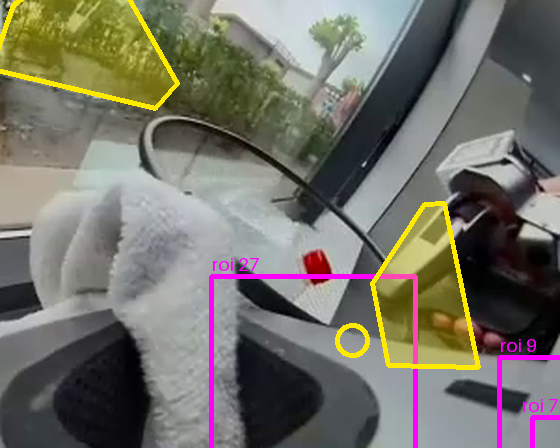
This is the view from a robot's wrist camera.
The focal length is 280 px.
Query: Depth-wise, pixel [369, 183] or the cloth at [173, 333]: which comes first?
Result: cloth at [173, 333]
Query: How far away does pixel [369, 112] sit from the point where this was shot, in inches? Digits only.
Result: 40.7
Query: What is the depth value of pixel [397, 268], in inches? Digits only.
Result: 8.8
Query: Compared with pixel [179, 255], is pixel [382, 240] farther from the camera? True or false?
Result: True
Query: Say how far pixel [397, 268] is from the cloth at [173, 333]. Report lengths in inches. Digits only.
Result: 7.3
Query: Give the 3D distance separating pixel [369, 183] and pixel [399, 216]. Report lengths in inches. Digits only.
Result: 11.3
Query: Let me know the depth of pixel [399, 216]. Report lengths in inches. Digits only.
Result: 75.3
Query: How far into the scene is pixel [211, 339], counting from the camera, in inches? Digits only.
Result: 3.4
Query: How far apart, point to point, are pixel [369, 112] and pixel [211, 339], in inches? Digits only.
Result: 43.5
